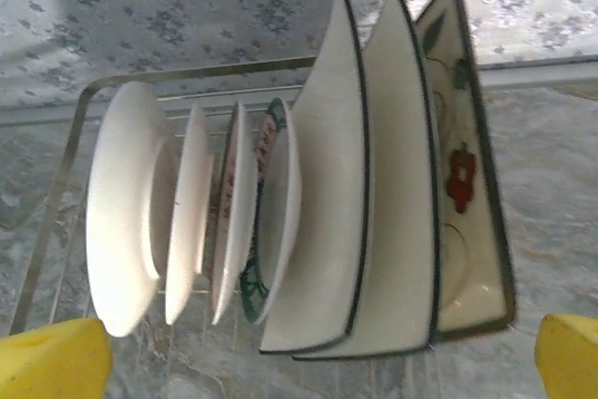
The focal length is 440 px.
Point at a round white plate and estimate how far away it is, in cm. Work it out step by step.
Position in the image: (133, 175)
Opposite edges: (114, 334), (144, 84)
Span in pixels = √((144 - 114)² + (334 - 84)²) = 252 px
Actual span ≈ 18.2 cm
Depth = focal length · actual span / span in pixels = 440 · 18.2 / 252 = 31.8 cm
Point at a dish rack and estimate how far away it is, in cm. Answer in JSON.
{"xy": [262, 396], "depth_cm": 38.4}
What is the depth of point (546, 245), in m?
0.399
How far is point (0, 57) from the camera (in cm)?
49.6
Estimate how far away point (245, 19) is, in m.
0.440
